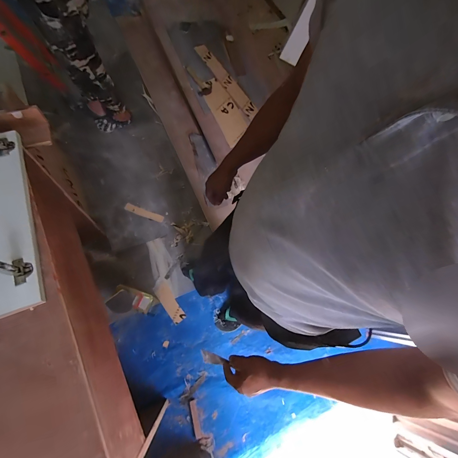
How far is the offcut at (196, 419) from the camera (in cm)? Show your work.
Endpoints: (191, 400), (199, 439)
Actual size ≈ 18.0 cm
Size in pixels = √((199 - 191)² + (439 - 400)²) = 40 px
Focal length ≈ 250 px
Depth = focal length · actual size / size in pixels = 250 · 18.0 / 40 = 112.5 cm
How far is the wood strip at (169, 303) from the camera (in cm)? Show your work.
Endpoints: (157, 280), (180, 322)
Actual size ≈ 25.4 cm
Size in pixels = √((180 - 157)² + (322 - 280)²) = 48 px
Depth = focal length · actual size / size in pixels = 250 · 25.4 / 48 = 132.3 cm
